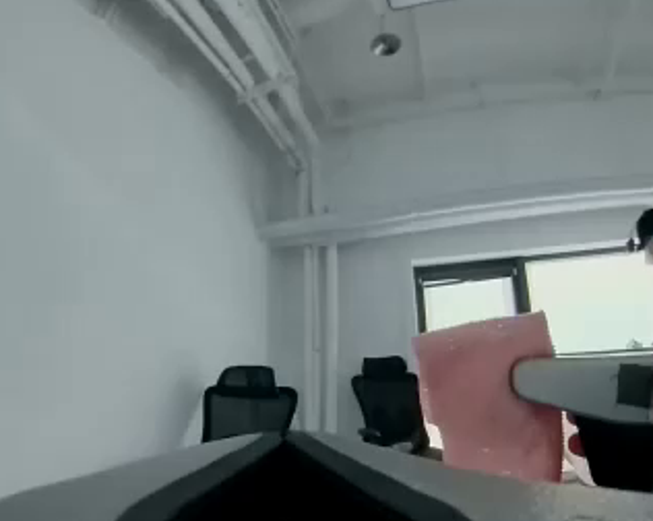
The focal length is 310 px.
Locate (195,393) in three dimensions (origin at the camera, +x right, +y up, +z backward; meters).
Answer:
(-0.693, -0.720, -1.494)

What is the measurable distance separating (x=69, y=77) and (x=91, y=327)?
3.381 feet

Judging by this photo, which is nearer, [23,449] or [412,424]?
[23,449]

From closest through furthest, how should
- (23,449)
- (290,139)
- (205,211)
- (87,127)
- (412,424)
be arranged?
(23,449) → (87,127) → (205,211) → (412,424) → (290,139)

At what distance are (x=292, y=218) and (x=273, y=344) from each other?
40.96 inches

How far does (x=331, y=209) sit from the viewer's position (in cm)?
246.4

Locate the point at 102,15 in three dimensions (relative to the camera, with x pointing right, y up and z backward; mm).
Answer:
(-1013, 1185, -1031)

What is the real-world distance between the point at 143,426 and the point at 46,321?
0.648 metres

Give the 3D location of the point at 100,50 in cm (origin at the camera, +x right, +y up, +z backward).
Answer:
(-99.2, 97.6, -104.7)

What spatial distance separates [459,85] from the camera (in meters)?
2.428

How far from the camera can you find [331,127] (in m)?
2.632

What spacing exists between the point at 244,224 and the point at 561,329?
2601 millimetres

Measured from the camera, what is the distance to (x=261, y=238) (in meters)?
2.363

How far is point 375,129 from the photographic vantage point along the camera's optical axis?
2602 mm

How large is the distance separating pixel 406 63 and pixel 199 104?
1.579 meters

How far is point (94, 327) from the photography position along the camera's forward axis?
996 mm

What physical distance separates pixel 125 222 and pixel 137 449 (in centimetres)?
101.5

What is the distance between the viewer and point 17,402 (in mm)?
658

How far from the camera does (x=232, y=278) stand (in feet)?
6.406

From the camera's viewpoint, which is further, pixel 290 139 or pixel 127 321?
pixel 290 139

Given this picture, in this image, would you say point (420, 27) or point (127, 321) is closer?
point (127, 321)

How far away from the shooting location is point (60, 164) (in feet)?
2.964

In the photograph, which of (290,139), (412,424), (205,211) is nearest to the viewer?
(205,211)
